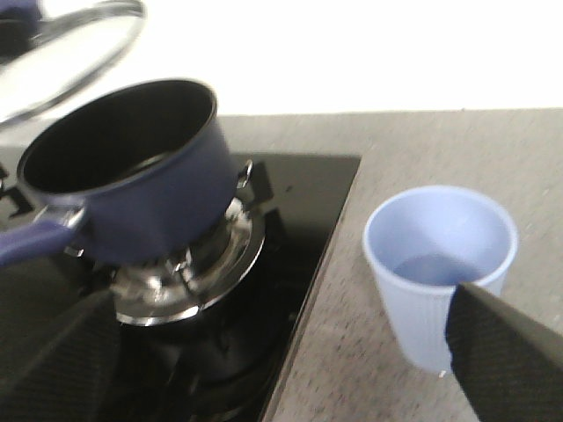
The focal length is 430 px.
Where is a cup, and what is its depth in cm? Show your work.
Pixel: (435, 237)
Edge pixels: (390, 324), (475, 192)
Apparent span = √((475 − 390)² + (324 − 192)²) = 157 px
Actual span ≈ 10.1 cm
Depth = focal length × actual span ÷ apparent span = 430 × 10.1 ÷ 157 = 27.7 cm
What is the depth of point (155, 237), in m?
0.331
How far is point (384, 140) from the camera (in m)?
0.515
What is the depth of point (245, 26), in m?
0.547
